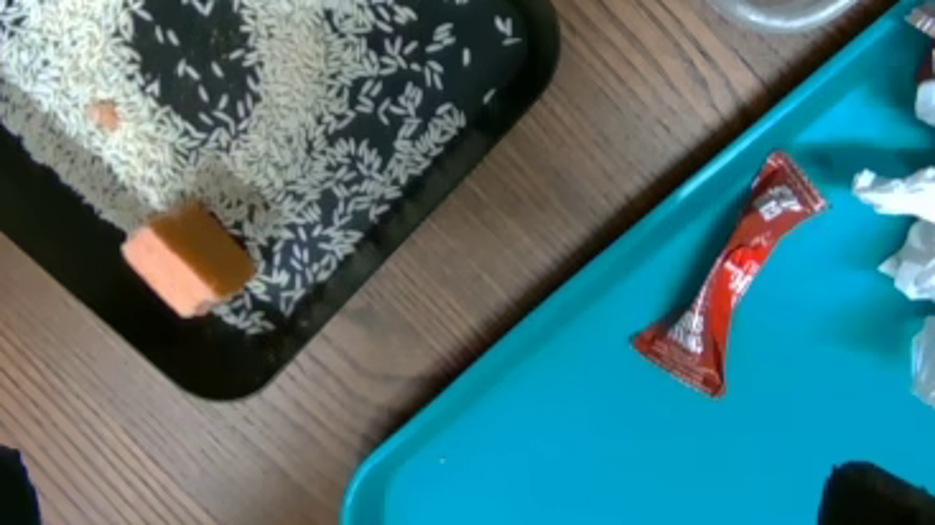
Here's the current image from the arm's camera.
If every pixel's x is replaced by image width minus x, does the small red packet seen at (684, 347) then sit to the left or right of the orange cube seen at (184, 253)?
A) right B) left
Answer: B
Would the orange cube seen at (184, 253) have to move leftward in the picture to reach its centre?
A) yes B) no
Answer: B
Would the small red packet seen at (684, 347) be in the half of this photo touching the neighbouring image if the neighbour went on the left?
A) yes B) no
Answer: B
